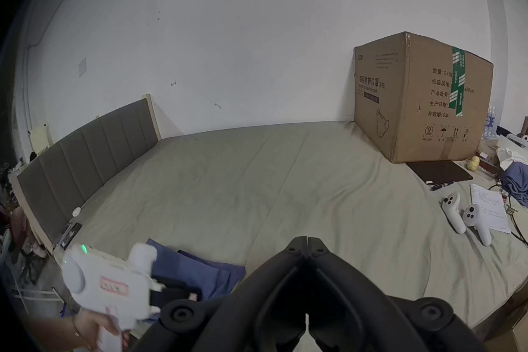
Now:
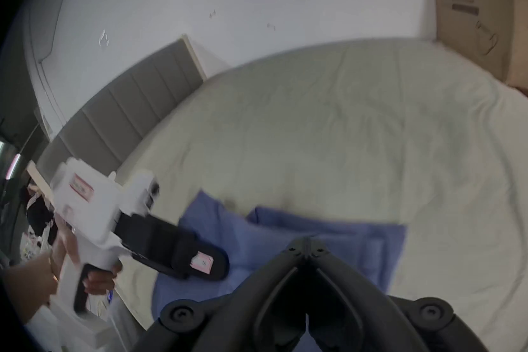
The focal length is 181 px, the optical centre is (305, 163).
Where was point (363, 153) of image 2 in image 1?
[238, 229]
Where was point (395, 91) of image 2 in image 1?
[279, 184]
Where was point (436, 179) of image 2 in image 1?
[273, 246]
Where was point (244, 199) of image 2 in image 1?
[175, 247]
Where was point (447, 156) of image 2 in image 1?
[287, 233]
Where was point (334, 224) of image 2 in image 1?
[214, 264]
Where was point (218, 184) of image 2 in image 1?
[161, 238]
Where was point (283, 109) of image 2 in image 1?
[205, 193]
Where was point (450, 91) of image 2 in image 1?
[322, 181]
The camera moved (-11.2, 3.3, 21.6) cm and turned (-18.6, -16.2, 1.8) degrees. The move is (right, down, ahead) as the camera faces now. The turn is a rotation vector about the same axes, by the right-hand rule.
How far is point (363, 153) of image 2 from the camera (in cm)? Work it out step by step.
In image 1: (238, 229)
Lens distortion: too large to triangulate
Depth ≈ 23.6 cm
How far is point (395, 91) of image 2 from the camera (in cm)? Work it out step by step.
In image 1: (279, 184)
Lens distortion: too large to triangulate
Depth ≈ 32.6 cm
